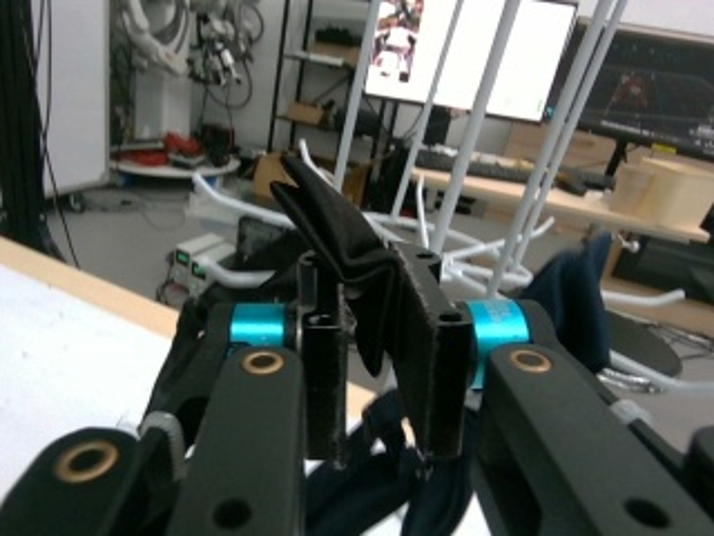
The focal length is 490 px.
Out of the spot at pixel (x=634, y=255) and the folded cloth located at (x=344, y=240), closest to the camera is the folded cloth located at (x=344, y=240).
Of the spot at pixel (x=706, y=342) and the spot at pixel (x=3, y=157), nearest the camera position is the spot at pixel (x=3, y=157).
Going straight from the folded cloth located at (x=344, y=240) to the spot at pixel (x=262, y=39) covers 11.3 feet.
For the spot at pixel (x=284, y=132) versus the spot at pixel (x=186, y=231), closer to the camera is the spot at pixel (x=186, y=231).
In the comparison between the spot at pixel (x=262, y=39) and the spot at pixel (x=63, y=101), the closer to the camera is the spot at pixel (x=63, y=101).
